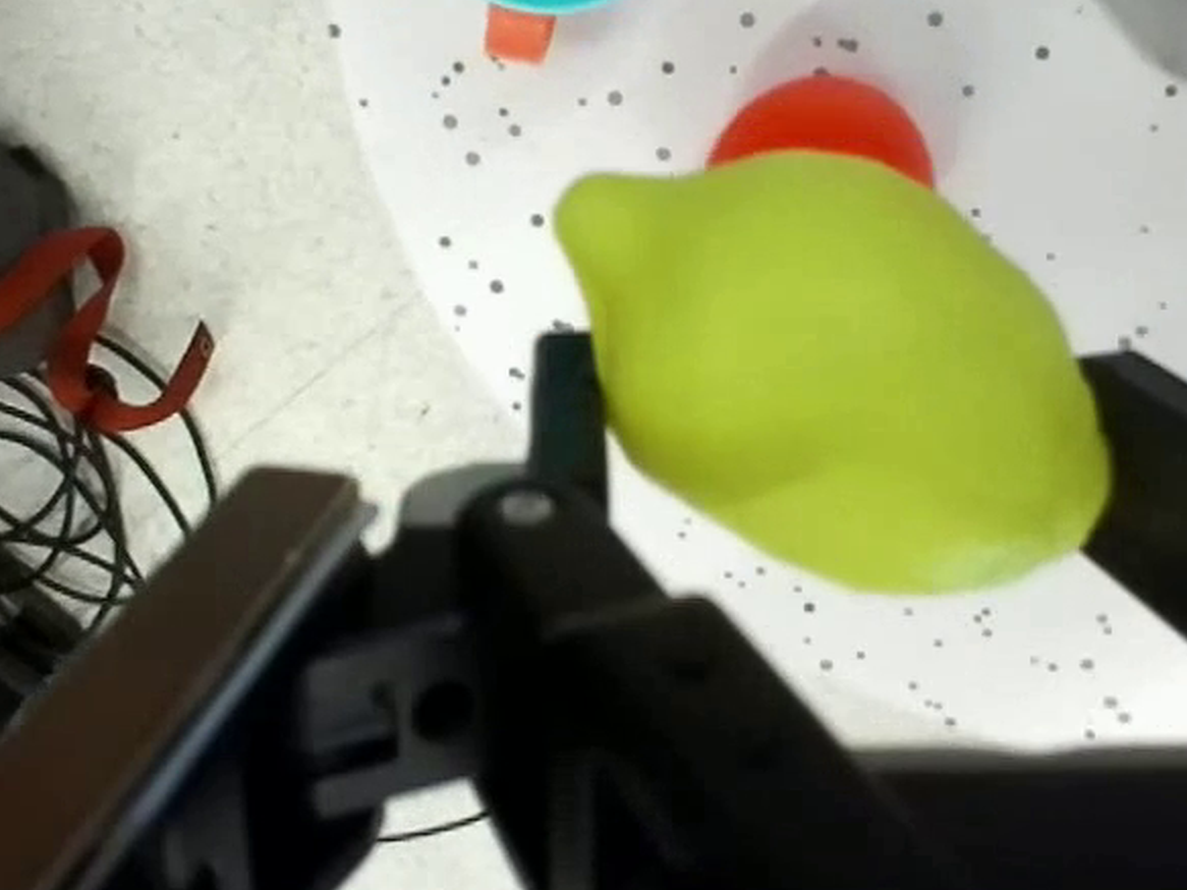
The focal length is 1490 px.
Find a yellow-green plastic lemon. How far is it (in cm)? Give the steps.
Position in the image: (837, 367)
Edge pixels: (779, 154), (901, 591)
Span in pixels = sqrt((901 - 779)**2 + (591 - 154)**2) = 454 px
Physical span ~ 4.7 cm
Depth = focal length * physical span / span in pixels = 1490 * 4.7 / 454 = 15.4 cm
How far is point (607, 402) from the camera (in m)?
0.15
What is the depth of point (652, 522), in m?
0.36
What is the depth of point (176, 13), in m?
0.91
